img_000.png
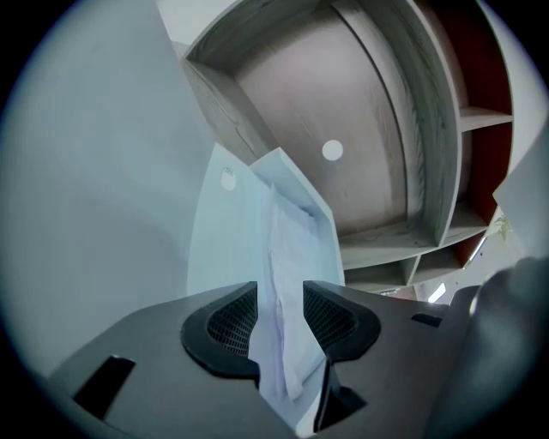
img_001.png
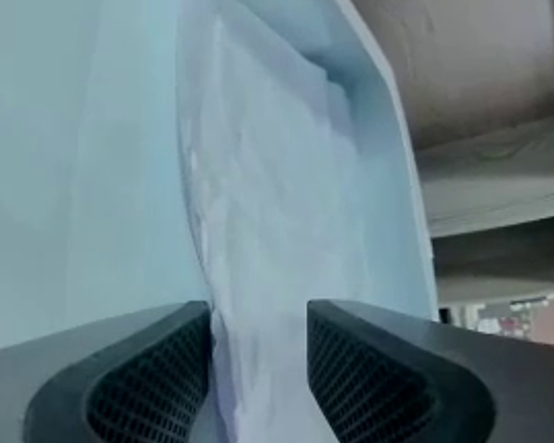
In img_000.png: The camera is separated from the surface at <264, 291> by 14.0 cm.
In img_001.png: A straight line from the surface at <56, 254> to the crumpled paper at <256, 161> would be 9.4 cm long.
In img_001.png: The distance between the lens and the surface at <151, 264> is 10.0 cm.
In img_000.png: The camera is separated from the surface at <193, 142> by 10.8 cm.
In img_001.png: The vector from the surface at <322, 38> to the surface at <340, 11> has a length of 2.7 cm.
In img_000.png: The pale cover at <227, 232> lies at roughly 12.4 cm from the camera.
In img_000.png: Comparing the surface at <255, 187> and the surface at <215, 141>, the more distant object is the surface at <255, 187>.
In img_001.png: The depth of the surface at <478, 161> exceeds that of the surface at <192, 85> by 22.8 cm.
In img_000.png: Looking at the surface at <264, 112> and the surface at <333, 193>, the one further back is the surface at <333, 193>.
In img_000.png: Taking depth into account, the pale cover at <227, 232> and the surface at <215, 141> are 11.1 cm apart.
